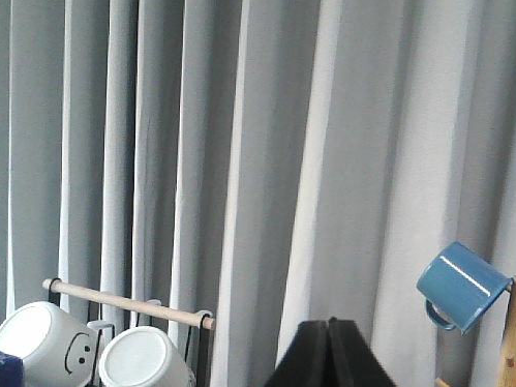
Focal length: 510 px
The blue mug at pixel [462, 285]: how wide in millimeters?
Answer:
70mm
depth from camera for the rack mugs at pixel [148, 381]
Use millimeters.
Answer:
523mm
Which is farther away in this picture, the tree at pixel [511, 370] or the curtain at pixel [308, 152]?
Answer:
the curtain
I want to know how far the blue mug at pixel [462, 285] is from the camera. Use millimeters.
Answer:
488mm
